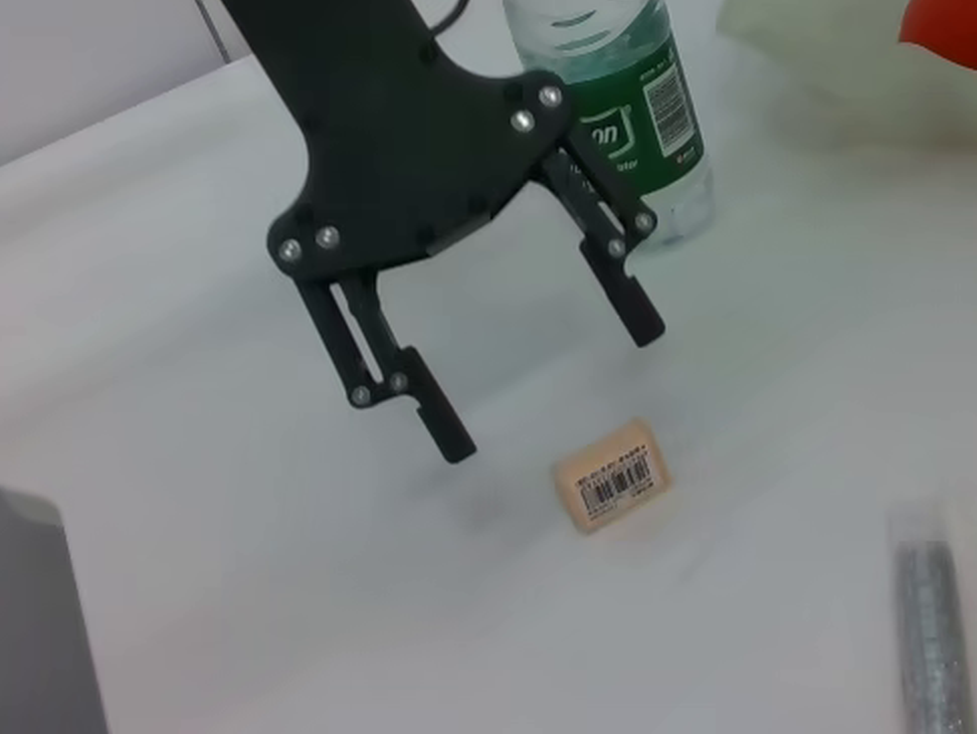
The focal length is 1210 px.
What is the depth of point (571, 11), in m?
0.446
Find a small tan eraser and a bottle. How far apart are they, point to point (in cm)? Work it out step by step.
Small tan eraser: pixel (616, 473), depth ≈ 36.6 cm
Bottle: pixel (583, 5), depth ≈ 44.5 cm
Offset across the image ≈ 15.8 cm
Depth offset = 44.5 - 36.6 = 7.9 cm
Distance = √(offset across the image² + depth offset²) = √(15.8² + 7.9²) = 17.7 cm
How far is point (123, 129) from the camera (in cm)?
81.5
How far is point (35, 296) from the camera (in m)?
0.630
